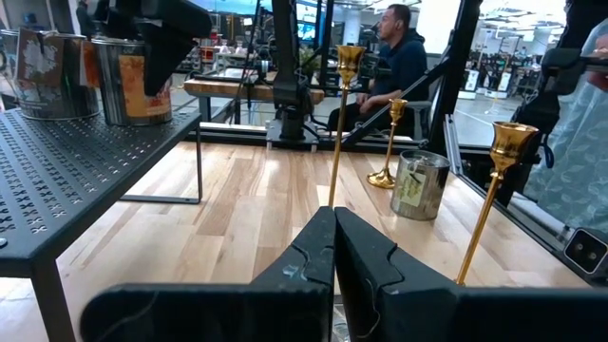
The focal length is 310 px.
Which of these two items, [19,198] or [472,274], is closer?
[19,198]

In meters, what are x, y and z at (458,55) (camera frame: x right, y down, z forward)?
(0.360, -0.280, 0.724)

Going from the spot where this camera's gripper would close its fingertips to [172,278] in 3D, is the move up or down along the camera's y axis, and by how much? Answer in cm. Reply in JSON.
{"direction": "down", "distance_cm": 9.7}

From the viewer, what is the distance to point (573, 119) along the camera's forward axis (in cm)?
253.5

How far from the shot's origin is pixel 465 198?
61.3 centimetres

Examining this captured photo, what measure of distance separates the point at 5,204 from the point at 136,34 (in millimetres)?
279

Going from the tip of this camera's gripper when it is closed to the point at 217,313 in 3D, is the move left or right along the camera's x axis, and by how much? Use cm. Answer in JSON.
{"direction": "left", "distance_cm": 2.0}

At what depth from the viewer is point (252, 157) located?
721 mm

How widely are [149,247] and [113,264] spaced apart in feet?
0.14

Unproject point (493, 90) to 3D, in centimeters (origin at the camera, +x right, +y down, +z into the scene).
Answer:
(203.9, -90.3, 332.5)

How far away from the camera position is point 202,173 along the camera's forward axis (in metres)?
0.61

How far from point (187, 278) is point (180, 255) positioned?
0.05m

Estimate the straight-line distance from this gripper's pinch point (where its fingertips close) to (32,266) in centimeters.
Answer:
15.4

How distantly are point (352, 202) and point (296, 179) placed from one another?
0.14 m

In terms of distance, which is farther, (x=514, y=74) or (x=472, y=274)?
(x=514, y=74)

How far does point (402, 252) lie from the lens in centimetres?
7.2

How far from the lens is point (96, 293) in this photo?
30.8cm

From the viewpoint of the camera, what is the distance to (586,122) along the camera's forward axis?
241.6cm

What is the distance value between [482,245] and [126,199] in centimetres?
55.2

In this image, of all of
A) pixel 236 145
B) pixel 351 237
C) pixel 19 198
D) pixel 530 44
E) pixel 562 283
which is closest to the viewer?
pixel 351 237

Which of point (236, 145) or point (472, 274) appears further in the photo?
point (236, 145)

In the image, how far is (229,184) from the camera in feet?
1.88

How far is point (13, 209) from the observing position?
184 mm

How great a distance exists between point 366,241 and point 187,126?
0.36 m

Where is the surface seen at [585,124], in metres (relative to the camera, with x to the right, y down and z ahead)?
(2.224, -0.387, 2.424)

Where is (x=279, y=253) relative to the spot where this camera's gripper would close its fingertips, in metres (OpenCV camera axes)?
(-0.045, 0.084, 0.288)

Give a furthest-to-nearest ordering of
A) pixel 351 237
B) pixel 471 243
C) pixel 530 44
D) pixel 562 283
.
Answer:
pixel 530 44 > pixel 562 283 > pixel 471 243 > pixel 351 237
